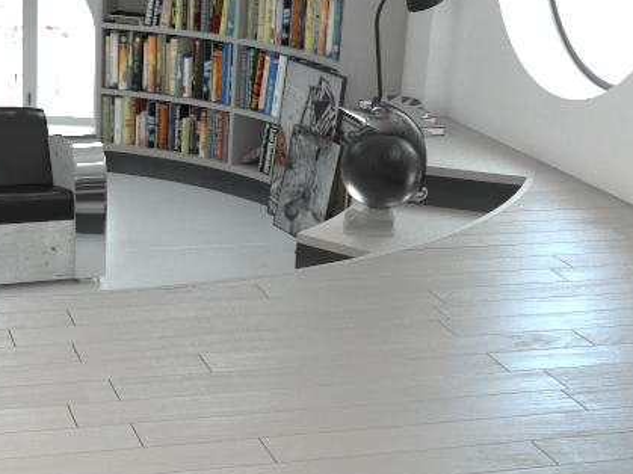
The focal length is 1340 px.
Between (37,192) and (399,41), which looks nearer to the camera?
(37,192)

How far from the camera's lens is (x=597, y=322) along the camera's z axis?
4.02 m

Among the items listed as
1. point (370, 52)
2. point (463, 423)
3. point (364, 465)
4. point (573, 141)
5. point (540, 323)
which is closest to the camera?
point (364, 465)

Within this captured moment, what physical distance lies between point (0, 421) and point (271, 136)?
459 centimetres

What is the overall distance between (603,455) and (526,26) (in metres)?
3.48

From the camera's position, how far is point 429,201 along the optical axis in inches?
229

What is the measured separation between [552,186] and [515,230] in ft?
2.36

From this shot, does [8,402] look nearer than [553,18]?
Yes

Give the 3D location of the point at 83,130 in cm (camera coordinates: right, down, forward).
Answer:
(-147, -67, 839)

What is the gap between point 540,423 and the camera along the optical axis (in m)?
3.29

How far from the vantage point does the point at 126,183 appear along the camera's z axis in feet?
25.9

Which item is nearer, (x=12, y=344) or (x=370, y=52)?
(x=12, y=344)

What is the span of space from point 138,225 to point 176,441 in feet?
13.5

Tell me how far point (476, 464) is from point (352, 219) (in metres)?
2.36

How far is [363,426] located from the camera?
319 cm

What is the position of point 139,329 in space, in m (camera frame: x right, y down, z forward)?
(-0.49, 0.26, 3.69)

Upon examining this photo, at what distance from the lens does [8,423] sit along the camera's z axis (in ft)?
10.00

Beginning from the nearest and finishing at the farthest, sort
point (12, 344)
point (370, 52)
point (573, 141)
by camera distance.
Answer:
point (12, 344)
point (573, 141)
point (370, 52)

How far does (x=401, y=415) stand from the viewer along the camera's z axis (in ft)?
10.7

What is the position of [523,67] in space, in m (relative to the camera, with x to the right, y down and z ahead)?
(0.91, -0.75, 6.12)

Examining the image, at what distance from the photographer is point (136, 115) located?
8035 millimetres

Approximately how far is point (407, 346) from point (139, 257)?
3.06 meters

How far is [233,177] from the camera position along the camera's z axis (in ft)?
25.5
